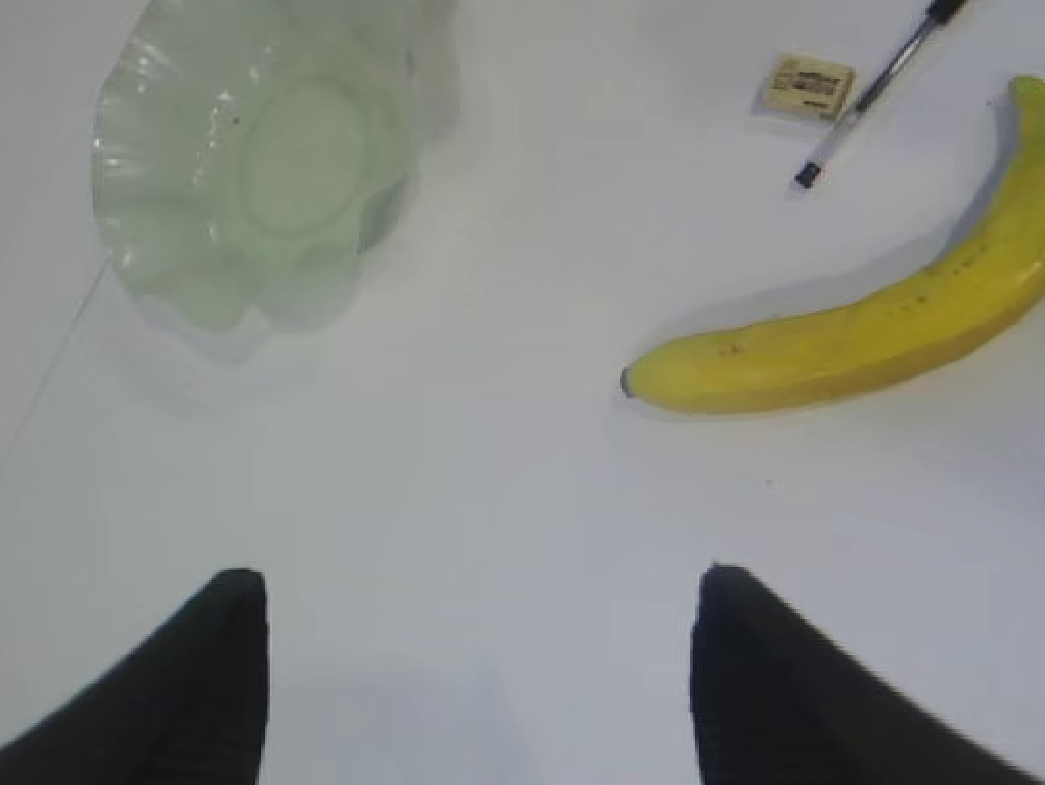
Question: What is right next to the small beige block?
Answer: A pen

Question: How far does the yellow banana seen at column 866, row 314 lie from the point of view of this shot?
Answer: 36.0 cm

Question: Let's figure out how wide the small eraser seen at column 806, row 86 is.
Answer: 3.4 cm

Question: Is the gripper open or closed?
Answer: Open

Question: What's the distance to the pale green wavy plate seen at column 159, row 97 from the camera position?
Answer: 54.5 cm

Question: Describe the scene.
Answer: A white surface holds a pale green, wavy-edged dish at the upper left and a yellow banana on the right. A pen and a small beige block lie near the top right. Two dark gripper fingers reach in from the bottom corners.

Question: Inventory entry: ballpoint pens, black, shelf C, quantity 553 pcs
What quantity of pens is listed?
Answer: 553 pcs

